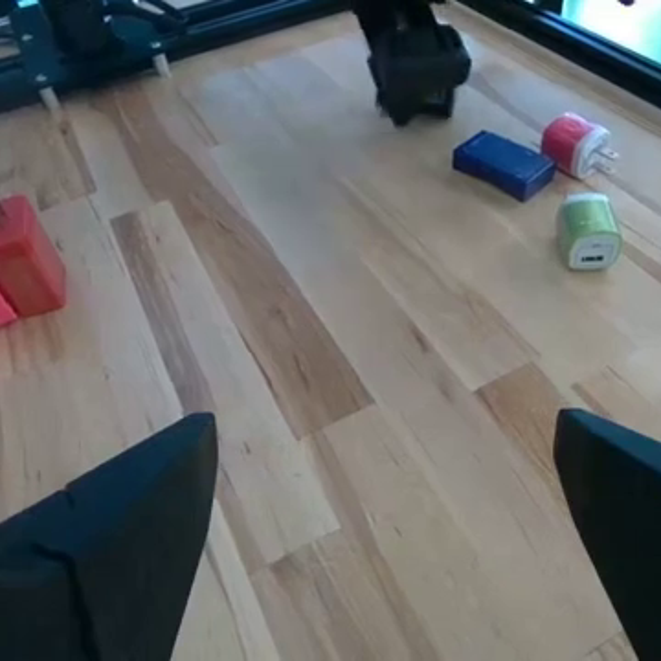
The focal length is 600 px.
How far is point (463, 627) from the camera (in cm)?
22.7
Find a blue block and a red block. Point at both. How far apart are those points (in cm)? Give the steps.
Blue block: at (491, 156), depth: about 40.1 cm
Red block: at (13, 246), depth: about 32.7 cm
Gap across the image: about 29.1 cm
Depth gap = 40.1 - 32.7 = 7.4 cm
Distance = sqrt(gap across the image^2 + depth gap^2) = sqrt(29.1^2 + 7.4^2) = 30.0 cm
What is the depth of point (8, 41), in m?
0.623
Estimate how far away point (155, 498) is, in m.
0.076
